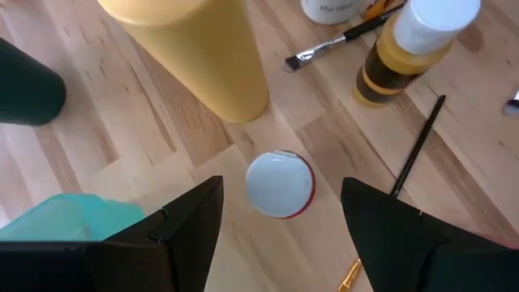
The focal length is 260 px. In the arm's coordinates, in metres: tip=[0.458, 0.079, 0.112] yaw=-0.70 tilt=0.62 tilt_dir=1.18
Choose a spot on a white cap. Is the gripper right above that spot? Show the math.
White cap: at (279, 186)
Where the gripper would land: (285, 193)
Offset right in the picture ≈ 0.000 m
Offset up in the picture ≈ 0.001 m
Picture right, in the arm's axes = (cos(yaw), sin(yaw)) = (cos(-0.70), sin(-0.70)) = (0.765, -0.644)
Picture up, in the arm's axes = (-sin(yaw), cos(yaw)) = (0.644, 0.765)
Move = offset right · picture right + offset up · picture up = 0.000 · (0.765, -0.644) + 0.001 · (0.644, 0.765) = (0.001, 0.001) m
Goal = tip + move = (0.458, 0.079) + (0.001, 0.001) = (0.459, 0.080) m
Distance to move = √(0.001² + 0.001²) = 0.001 m
Lined up (within 0.02 m)? 0.001 < 0.02, so yes
